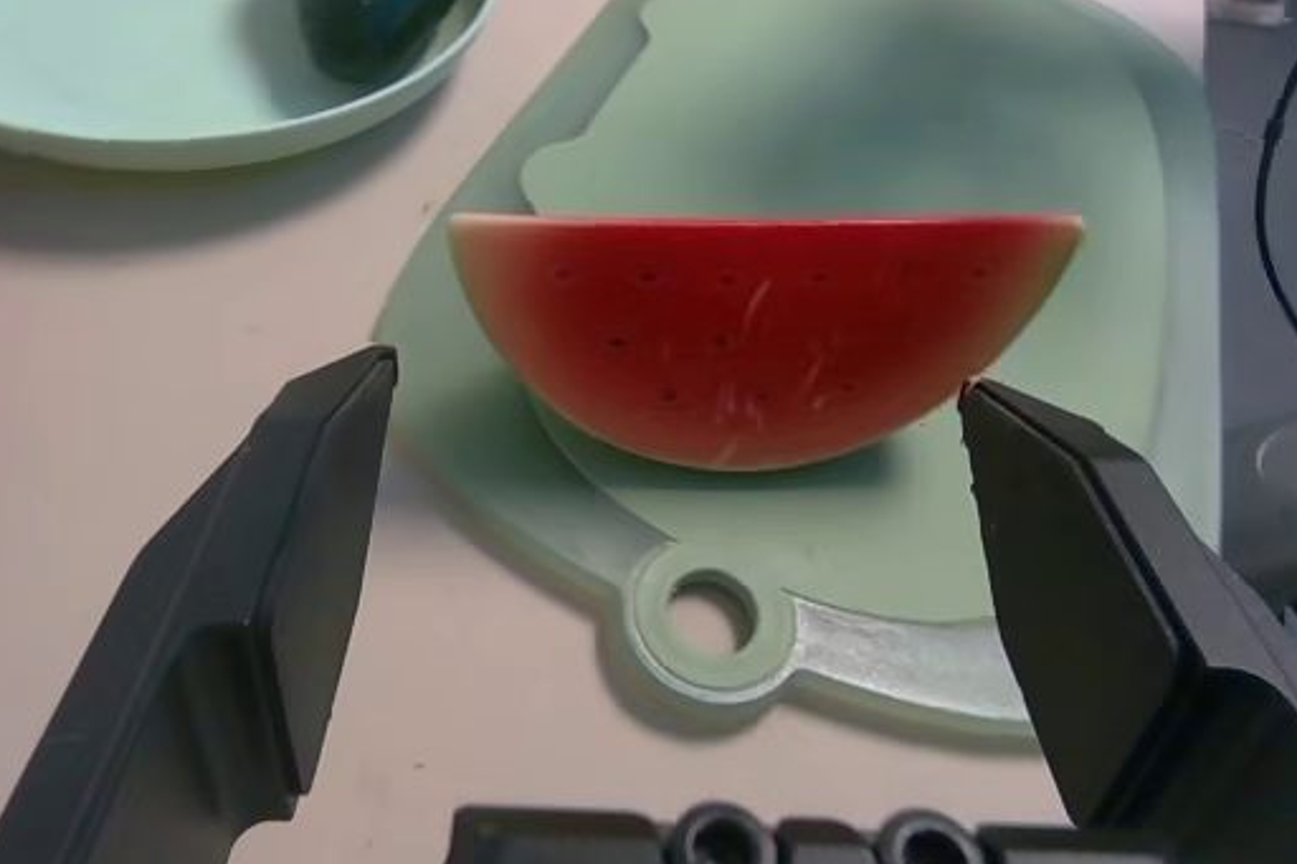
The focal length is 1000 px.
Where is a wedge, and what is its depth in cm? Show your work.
Pixel: (768, 335)
Edges: (489, 341), (1011, 343)
Span in the image = √((1011 − 489)² + (343 − 341)²) = 522 px
True span ≈ 11.6 cm
Depth = focal length × true span / span in the image = 1000 × 11.6 / 522 = 22.2 cm
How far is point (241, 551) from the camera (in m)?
0.086
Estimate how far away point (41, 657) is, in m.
0.200
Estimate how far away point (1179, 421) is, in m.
0.268
